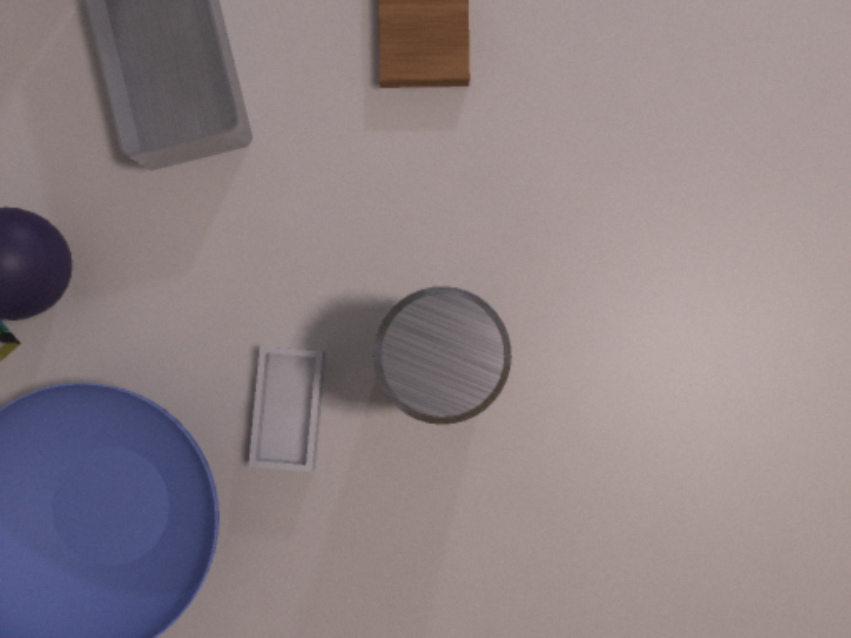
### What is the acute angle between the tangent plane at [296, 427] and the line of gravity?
90 degrees

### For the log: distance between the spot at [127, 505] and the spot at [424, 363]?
23.8 cm

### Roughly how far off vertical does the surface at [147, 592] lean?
54 degrees

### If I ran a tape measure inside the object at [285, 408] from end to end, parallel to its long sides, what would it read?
6.5 cm

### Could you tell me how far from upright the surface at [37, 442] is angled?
53 degrees

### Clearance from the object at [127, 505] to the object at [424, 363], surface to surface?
11.3 cm

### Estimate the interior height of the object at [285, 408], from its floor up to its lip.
1.2 cm

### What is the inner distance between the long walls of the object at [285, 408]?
3.1 cm

